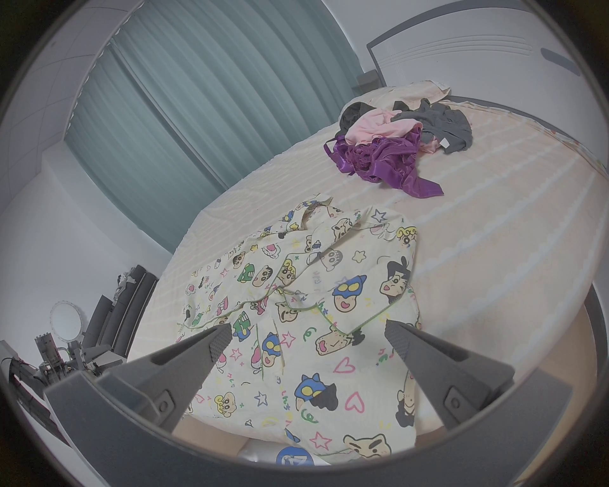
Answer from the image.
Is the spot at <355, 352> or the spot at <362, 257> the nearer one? spot at <355, 352>
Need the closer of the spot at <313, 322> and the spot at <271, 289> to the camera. spot at <313, 322>
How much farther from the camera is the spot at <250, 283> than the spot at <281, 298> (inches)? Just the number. 2.4
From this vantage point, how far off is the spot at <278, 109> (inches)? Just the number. 46.4
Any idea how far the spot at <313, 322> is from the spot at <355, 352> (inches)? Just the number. 2.6
